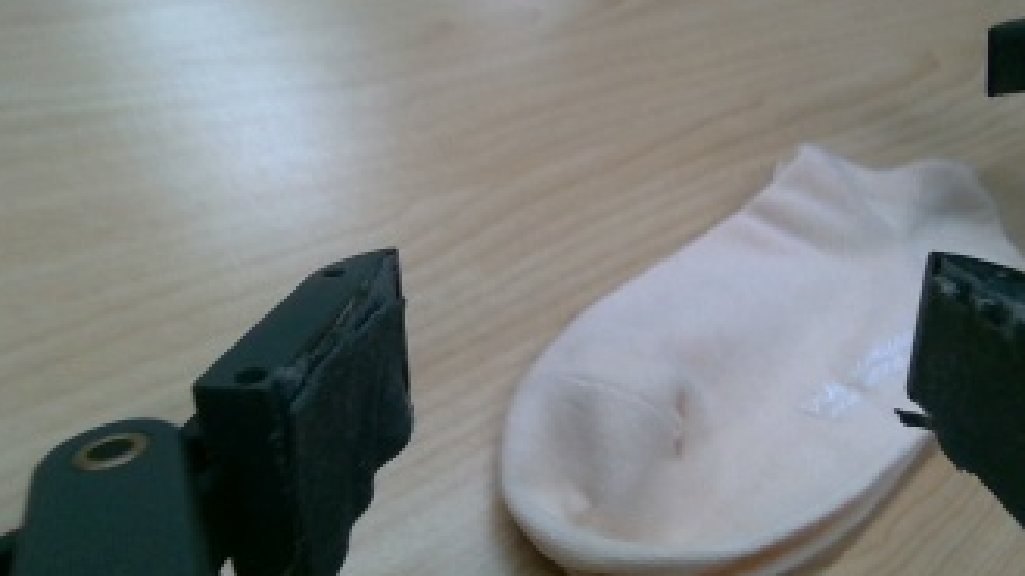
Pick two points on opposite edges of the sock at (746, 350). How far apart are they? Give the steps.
True size ≈ 8.0 cm
Opposite edges: (671, 260), (874, 505)
Apparent size = √((874 - 671)² + (505 - 260)²) = 318 px
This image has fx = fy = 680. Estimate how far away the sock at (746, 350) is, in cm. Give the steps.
Distance from the camera = focal length · true size / apparent size = 680 · 8.0 / 318 = 17.1 cm
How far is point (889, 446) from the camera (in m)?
0.161
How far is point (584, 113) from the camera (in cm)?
24.5
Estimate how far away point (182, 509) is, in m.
0.056
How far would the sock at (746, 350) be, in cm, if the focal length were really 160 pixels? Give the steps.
Distance from the camera = focal length · true size / apparent size = 160 · 8.0 / 318 = 4.0 cm
